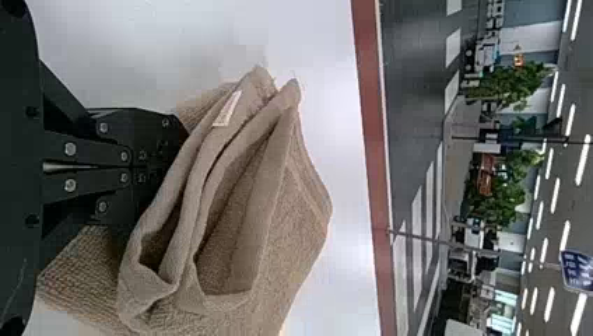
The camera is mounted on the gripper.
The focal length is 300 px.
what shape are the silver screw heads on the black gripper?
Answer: round
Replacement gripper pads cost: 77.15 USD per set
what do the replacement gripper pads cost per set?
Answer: They cost 77.15 USD per set.
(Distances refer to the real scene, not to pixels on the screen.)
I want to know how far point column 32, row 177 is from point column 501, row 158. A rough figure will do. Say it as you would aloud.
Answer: eight hundred forty-seven centimetres
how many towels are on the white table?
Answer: There is one towel on the table.
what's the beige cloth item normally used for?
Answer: drying hands or wiping things
